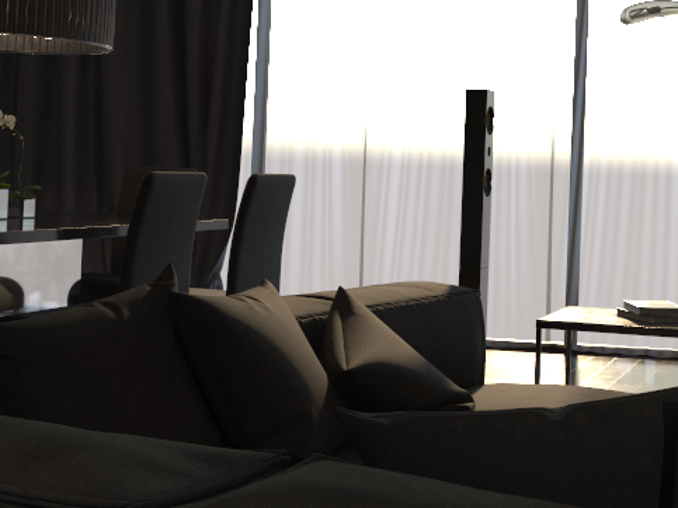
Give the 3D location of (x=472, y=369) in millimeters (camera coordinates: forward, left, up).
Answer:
(3531, -379, -329)

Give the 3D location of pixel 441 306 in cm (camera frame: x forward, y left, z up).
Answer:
(342, -28, -15)

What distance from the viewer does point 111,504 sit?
4.04 ft

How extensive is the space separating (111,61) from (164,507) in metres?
6.38

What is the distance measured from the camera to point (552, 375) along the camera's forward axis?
6146mm

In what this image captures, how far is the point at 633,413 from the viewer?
4.38ft

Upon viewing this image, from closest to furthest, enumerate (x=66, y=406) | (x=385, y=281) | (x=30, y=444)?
1. (x=30, y=444)
2. (x=66, y=406)
3. (x=385, y=281)

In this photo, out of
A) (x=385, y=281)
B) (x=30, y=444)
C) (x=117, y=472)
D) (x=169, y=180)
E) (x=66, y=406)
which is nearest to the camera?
(x=117, y=472)

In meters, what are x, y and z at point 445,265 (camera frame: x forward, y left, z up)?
(7.06, -0.61, -0.07)

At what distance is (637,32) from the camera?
263 inches

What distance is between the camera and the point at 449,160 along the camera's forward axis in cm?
703

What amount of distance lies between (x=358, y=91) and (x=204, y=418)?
5059 mm

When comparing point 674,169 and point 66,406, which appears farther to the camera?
point 674,169

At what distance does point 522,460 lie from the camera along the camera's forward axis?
4.39ft

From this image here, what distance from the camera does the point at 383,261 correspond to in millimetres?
7159

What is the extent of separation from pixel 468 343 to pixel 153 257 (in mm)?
1144

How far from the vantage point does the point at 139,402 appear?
2.17 m

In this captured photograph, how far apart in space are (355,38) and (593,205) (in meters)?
1.69

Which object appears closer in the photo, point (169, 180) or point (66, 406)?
point (66, 406)

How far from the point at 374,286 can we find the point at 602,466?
2.13 metres

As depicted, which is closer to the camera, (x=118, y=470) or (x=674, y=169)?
(x=118, y=470)

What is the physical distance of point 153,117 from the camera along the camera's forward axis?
736 centimetres

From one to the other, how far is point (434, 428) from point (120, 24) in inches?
250
